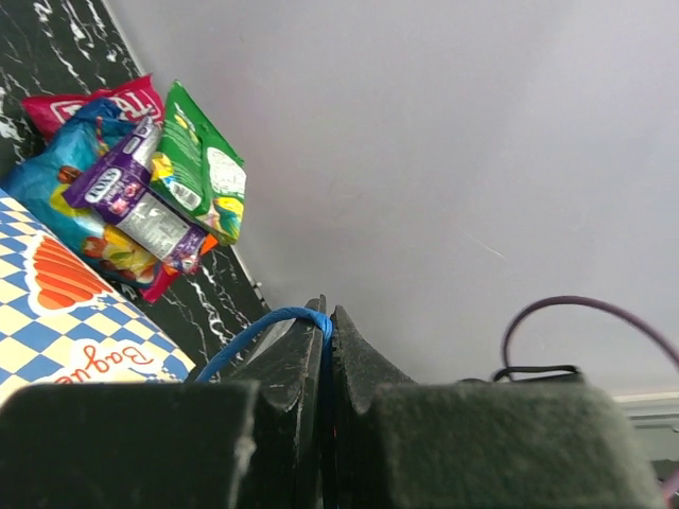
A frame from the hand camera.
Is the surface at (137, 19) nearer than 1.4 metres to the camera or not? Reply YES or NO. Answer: YES
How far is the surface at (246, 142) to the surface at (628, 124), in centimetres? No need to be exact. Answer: 52 centimetres
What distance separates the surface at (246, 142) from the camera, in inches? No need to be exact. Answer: 26 inches
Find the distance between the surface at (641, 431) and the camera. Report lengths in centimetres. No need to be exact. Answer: 64 centimetres
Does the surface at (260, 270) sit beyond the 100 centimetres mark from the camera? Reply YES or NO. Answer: NO
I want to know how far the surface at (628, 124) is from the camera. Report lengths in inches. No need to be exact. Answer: 19 inches
